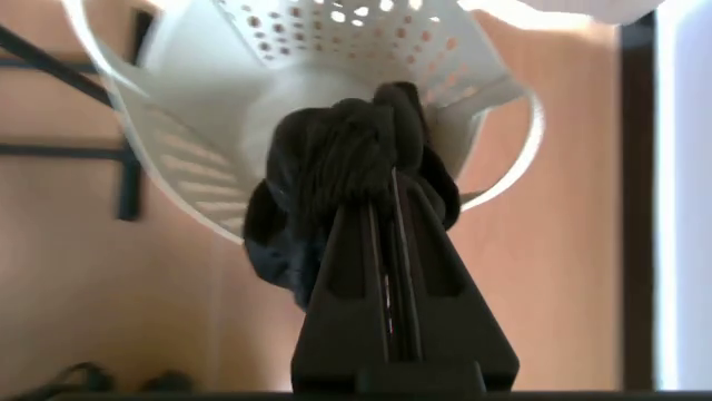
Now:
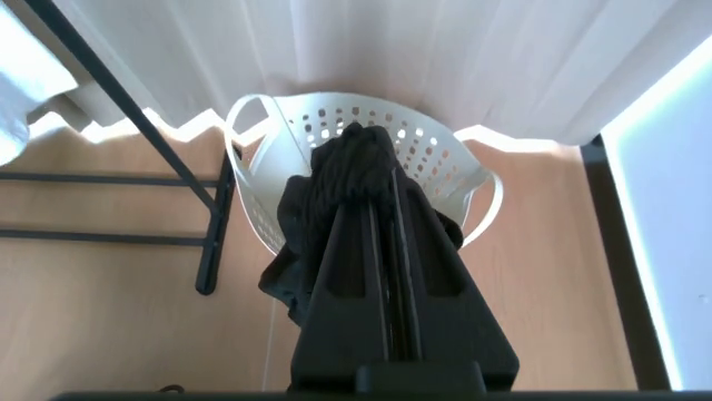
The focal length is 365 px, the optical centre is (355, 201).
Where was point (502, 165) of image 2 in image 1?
[515, 49]
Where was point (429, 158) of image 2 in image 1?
[426, 47]
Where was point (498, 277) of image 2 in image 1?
[493, 198]
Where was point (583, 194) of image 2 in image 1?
[610, 92]
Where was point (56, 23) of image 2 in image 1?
out of view
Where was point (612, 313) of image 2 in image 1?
[613, 239]
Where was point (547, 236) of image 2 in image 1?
[558, 147]
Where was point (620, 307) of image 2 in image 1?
[623, 233]
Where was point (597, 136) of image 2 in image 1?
[650, 13]
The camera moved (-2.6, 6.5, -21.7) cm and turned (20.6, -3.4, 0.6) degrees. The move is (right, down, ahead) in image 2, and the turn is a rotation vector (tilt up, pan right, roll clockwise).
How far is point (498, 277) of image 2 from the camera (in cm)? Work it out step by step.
Same point in image 1: (493, 198)
Lens distortion: small
Corrected for the turn = (493, 198) rotated by (-20.6, 3.4, -0.6) degrees = (529, 335)
Parallax in y = 335 - 277 = 58 px
Pixels from centre = 335 - 201 = 134 px
Depth = (focal length · move down - pixels from centre · move ahead) / parallax = (365 · 6.5 - 134 · (-21.7)) / 58 = (2372.5 - (-2907.8)) / 58 = 5280.3 / 58 = 91.0 cm
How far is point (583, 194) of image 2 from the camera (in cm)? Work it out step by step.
Same point in image 1: (610, 92)
Lens distortion: small
Corrected for the turn = (610, 92) rotated by (-20.6, 3.4, -0.6) degrees = (631, 222)
Parallax in x = 631 - 583 = 48 px
Pixels from centre = 631 - 355 = 276 px
Depth = (focal length · move right - pixels from centre · move ahead) / parallax = (365 · (-2.6) - 276 · (-21.7)) / 48 = (-949 - (-5989.2)) / 48 = 5040.2 / 48 = 105.0 cm
